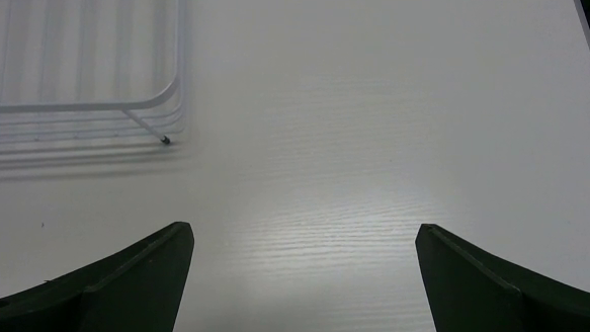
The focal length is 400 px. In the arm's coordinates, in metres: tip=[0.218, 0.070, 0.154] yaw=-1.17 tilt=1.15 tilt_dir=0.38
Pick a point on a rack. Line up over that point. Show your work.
Rack: at (81, 11)
Spot straight below the gripper: (295, 267)
Offset right in the image ≈ -0.192 m
Offset up in the image ≈ 0.225 m
Image right, in the arm's axes = (cos(yaw), sin(yaw)) = (cos(-1.17), sin(-1.17)) = (0.390, -0.921)
Image up, in the arm's axes = (-sin(yaw), cos(yaw)) = (0.921, 0.390)
Move = offset right × image right + offset up × image up = -0.192 × (0.390, -0.921) + 0.225 × (0.921, 0.390) = (0.132, 0.265) m
Target = tip + move = (0.218, 0.070) + (0.132, 0.265) = (0.350, 0.335) m
Length of the move = √(0.132² + 0.265²) = 0.296 m
Lined up already (within 0.02 m)? 0.296 ≥ 0.02, so no
